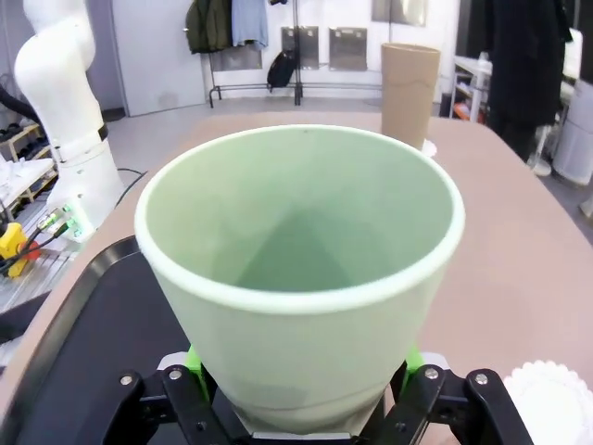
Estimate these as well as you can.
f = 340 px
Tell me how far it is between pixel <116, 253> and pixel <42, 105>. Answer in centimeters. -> 33.0 centimeters
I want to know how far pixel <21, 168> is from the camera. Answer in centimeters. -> 73.1 centimeters
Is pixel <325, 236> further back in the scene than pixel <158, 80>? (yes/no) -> no
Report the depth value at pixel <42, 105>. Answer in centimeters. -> 39.3 centimeters
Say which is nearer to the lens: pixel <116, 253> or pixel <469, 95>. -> pixel <116, 253>
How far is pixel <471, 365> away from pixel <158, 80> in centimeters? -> 419.9 centimeters
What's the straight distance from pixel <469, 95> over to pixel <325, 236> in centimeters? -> 292.2 centimeters
